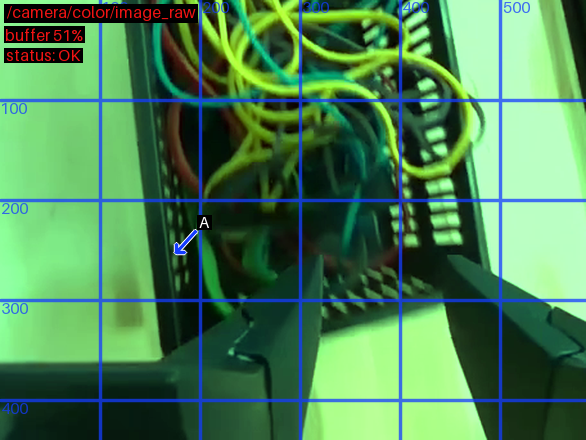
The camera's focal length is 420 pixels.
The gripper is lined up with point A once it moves 6.0 centimeters to the left and 0.2 centimeters up.
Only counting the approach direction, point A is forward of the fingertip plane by 0.9 centimeters.
